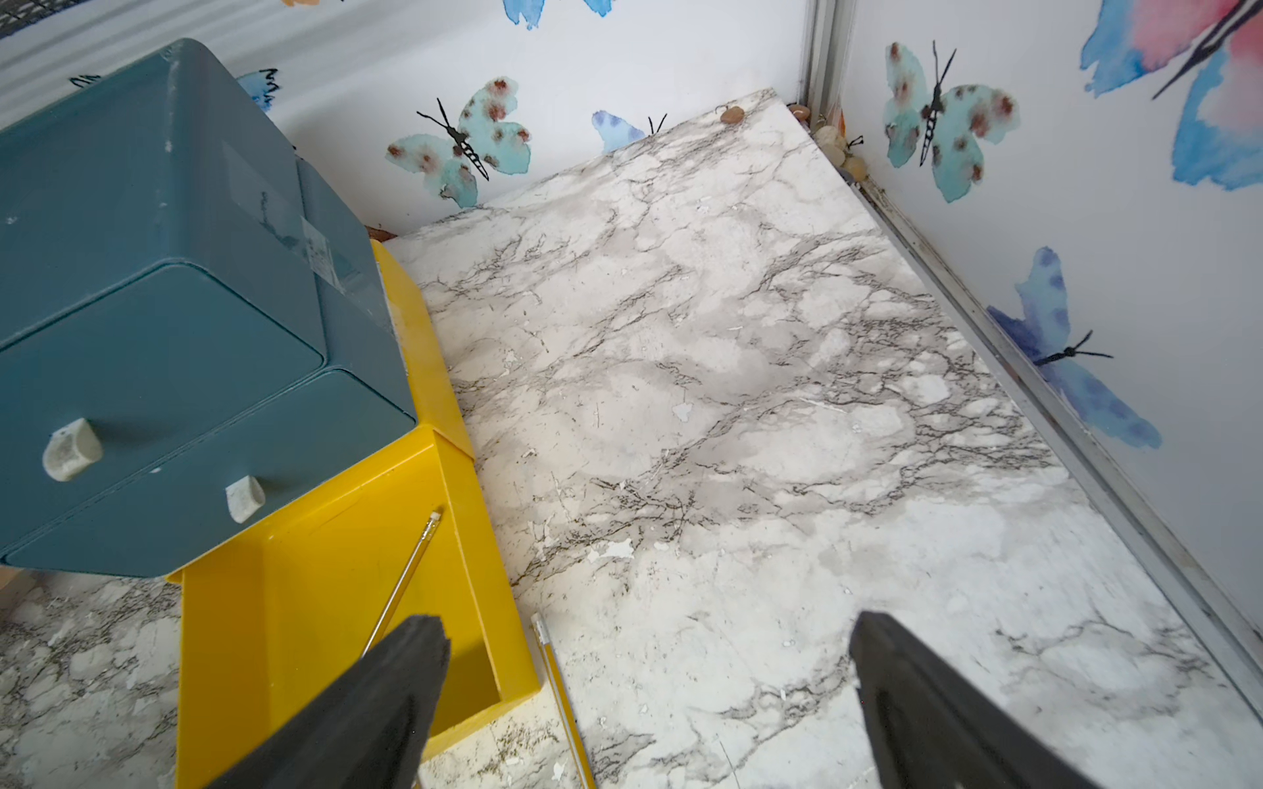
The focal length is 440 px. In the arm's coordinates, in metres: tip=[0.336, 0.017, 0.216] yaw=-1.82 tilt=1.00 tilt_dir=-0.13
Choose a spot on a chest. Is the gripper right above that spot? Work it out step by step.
Chest: pixel (156, 239)
Going straight down, the gripper lands at: (698, 659)
Error right in the image ≈ -0.181 m
Error up in the image ≈ 0.125 m
Image right, in the arm's axes = (cos(yaw), sin(yaw)) = (cos(-1.82), sin(-1.82)) = (-0.247, -0.969)
Image up, in the arm's axes = (-sin(yaw), cos(yaw)) = (0.969, -0.247)
Move = error right × image right + error up × image up = -0.181 × (-0.247, -0.969) + 0.125 × (0.969, -0.247) = (0.166, 0.145) m
New position = tip + move = (0.336, 0.017) + (0.166, 0.145) = (0.502, 0.162) m
Length of the move = √(0.166² + 0.145²) = 0.220 m
Lined up (within 0.02 m)? 0.220 ≥ 0.02, so no
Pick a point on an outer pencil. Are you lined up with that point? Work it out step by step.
Outer pencil: pixel (556, 682)
Going straight down, the gripper lands at: (698, 659)
Error right in the image ≈ -0.089 m
Error up in the image ≈ -0.012 m
Image right, in the arm's axes = (cos(yaw), sin(yaw)) = (cos(-1.82), sin(-1.82)) = (-0.247, -0.969)
Image up, in the arm's axes = (-sin(yaw), cos(yaw)) = (0.969, -0.247)
Move = error right × image right + error up × image up = -0.089 × (-0.247, -0.969) + (-0.012) × (0.969, -0.247) = (0.010, 0.089) m
New position = tip + move = (0.336, 0.017) + (0.010, 0.089) = (0.346, 0.106) m
Length of the move = √(0.010² + 0.089²) = 0.090 m
Lined up (within 0.02 m)? 0.090 ≥ 0.02, so no
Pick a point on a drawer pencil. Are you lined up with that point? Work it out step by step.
Drawer pencil: pixel (402, 580)
Going straight down, the gripper lands at: (698, 659)
Error right in the image ≈ -0.210 m
Error up in the image ≈ 0.046 m
Image right, in the arm's axes = (cos(yaw), sin(yaw)) = (cos(-1.82), sin(-1.82)) = (-0.247, -0.969)
Image up, in the arm's axes = (-sin(yaw), cos(yaw)) = (0.969, -0.247)
Move = error right × image right + error up × image up = -0.210 × (-0.247, -0.969) + 0.046 × (0.969, -0.247) = (0.096, 0.192) m
New position = tip + move = (0.336, 0.017) + (0.096, 0.192) = (0.432, 0.209) m
Length of the move = √(0.096² + 0.192²) = 0.215 m
Lined up (within 0.02 m)? 0.215 ≥ 0.02, so no
